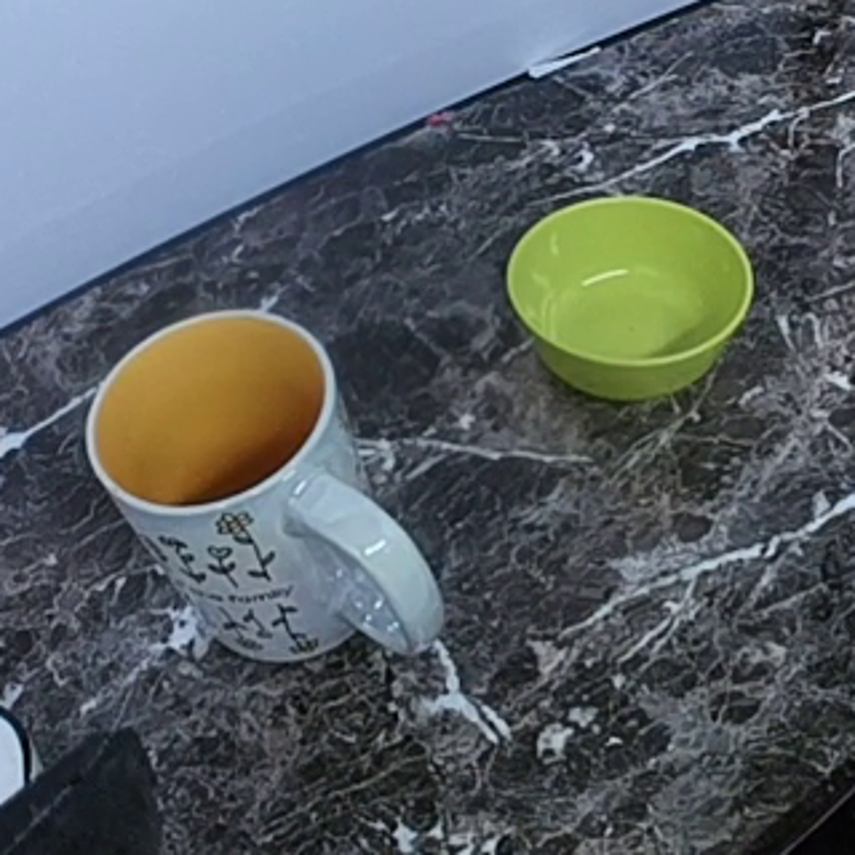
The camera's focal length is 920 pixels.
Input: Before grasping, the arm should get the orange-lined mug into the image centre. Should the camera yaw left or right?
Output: left
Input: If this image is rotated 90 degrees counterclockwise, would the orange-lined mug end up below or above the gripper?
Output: below
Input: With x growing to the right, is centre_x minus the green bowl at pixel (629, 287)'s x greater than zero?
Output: no
